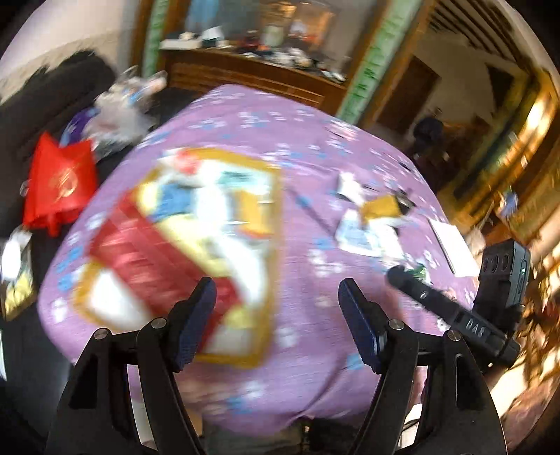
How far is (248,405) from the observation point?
0.155 meters

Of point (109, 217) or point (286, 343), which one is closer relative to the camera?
point (109, 217)

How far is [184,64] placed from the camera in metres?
0.953

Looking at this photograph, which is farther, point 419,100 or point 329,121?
point 419,100

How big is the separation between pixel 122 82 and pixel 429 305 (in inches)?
55.99

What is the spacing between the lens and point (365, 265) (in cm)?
31.8

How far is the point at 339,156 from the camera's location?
54.2 cm

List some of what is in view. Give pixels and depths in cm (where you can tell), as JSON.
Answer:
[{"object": "blurred box", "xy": [242, 361], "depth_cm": 14.5}, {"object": "wooden cabinet", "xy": [245, 74], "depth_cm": 101.0}, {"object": "red bag", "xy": [60, 189]}]

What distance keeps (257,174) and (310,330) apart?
237 mm

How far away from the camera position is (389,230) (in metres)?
0.365

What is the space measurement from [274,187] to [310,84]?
112.0cm

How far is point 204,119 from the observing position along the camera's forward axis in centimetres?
44.8

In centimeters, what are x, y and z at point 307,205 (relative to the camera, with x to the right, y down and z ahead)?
(5.1, -3.8, 36.0)

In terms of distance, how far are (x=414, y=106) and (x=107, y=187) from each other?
5.272m

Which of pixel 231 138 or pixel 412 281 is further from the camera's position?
pixel 231 138

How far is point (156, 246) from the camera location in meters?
0.171

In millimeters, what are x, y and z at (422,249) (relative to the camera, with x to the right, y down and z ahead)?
(328, 46, 407)

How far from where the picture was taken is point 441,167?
2.457 metres
